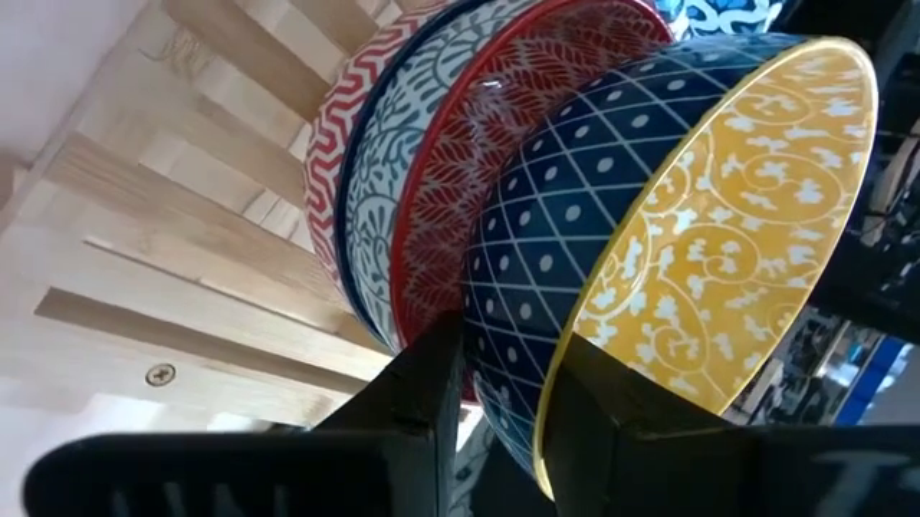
Query: tool tip to the wide blue-patterned bowl @ (582, 165), in tool frame
Answer in a sentence.
Result: The hand-frame displacement from the fingertips to the wide blue-patterned bowl @ (582, 165) is 1.2 cm right, 4.1 cm up and 1.1 cm back.
Query: tool tip to the small bowl @ (375, 167), in tool frame
Answer in a sentence.
Result: The hand-frame displacement from the fingertips to the small bowl @ (375, 167) is 2.9 cm left, 3.8 cm up and 0.9 cm forward.
